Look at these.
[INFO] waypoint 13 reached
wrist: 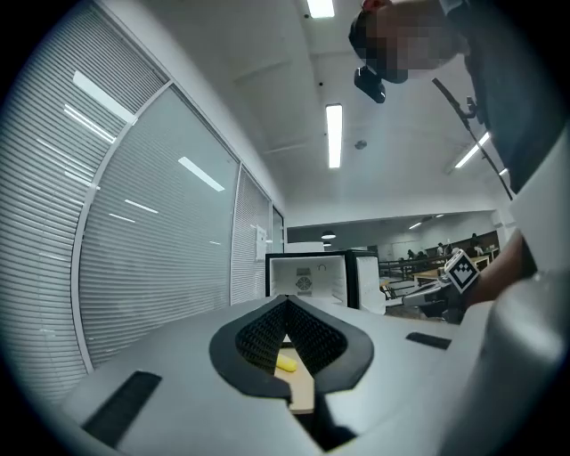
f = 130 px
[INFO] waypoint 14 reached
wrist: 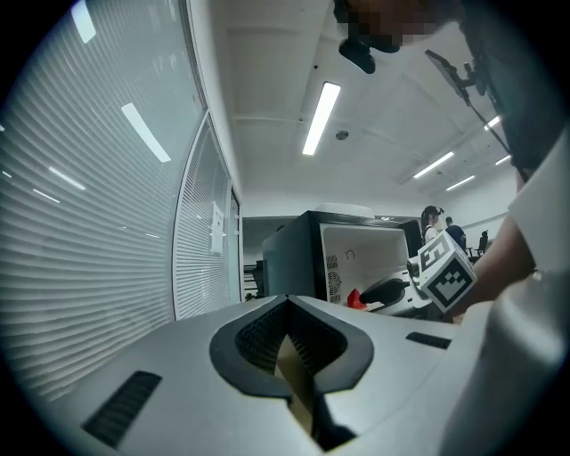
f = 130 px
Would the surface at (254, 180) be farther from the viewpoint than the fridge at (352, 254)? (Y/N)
Y
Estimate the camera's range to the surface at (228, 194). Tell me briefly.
Looks like 5.7 feet.
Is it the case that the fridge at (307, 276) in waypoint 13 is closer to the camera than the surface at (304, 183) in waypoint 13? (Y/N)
Y
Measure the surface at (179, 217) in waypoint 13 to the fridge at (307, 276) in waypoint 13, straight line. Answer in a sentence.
It comes to 3.0 feet.
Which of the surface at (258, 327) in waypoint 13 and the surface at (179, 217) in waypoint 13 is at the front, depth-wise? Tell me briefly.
Should be the surface at (258, 327) in waypoint 13.
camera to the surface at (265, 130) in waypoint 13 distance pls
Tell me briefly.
Depth: 6.9 feet.
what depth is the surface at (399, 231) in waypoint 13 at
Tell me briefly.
Approximately 11.2 feet.
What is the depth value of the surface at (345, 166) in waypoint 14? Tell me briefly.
About 10.0 feet.
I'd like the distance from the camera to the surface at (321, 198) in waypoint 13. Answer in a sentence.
It's roughly 10.7 feet from the lens.
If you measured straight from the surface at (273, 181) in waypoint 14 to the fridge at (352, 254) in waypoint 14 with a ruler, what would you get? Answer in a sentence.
That's roughly 9.3 feet.
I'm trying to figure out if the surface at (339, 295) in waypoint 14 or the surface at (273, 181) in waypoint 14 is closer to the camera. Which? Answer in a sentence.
That's the surface at (339, 295) in waypoint 14.
